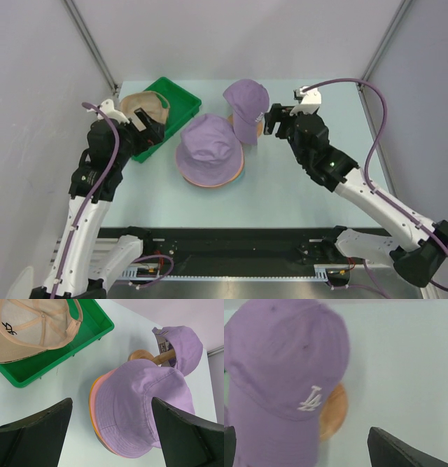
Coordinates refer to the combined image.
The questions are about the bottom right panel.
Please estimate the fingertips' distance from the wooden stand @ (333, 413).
~0.324 m.
